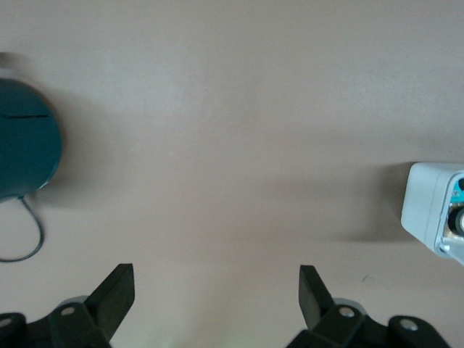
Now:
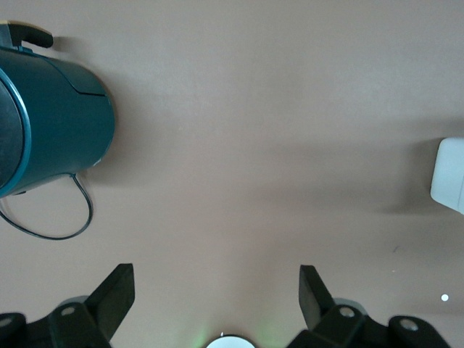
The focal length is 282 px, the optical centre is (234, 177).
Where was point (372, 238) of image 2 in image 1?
[338, 266]
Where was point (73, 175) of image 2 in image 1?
[21, 197]
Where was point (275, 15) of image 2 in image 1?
[229, 30]
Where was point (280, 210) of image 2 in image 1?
[240, 236]
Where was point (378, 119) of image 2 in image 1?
[342, 141]
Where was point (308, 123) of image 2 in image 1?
[267, 145]
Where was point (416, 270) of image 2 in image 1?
[387, 300]
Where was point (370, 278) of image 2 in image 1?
hidden
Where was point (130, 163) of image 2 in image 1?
[80, 185]
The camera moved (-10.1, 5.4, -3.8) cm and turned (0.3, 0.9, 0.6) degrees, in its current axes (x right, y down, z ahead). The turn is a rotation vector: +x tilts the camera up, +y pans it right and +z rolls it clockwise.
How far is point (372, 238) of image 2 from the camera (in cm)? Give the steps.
Same point in image 1: (338, 266)
Lens distortion: small
Corrected for the turn = (338, 266) rotated by (-0.3, -0.9, -0.6) degrees = (334, 266)
Shift in x = 334 - 372 = -38 px
Pixels from centre = 334 - 234 = 100 px
Depth = (focal length * move right - pixels from centre * move ahead) / shift = (282 * (-10.1) - 100 * (-3.8)) / (-38) = (-2848.2 - (-380)) / (-38) = -2468.2 / (-38) = 65.0 cm
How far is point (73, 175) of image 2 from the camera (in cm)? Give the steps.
Same point in image 1: (21, 197)
Lens distortion: small
Corrected for the turn = (21, 197) rotated by (-0.3, -0.9, -0.6) degrees = (14, 201)
Shift in x = 14 - 73 = -59 px
Pixels from centre = 14 - 234 = -220 px
Depth = (focal length * move right - pixels from centre * move ahead) / shift = (282 * (-10.1) - (-220) * (-3.8)) / (-59) = (-2848.2 - 836) / (-59) = -3684.2 / (-59) = 62.4 cm
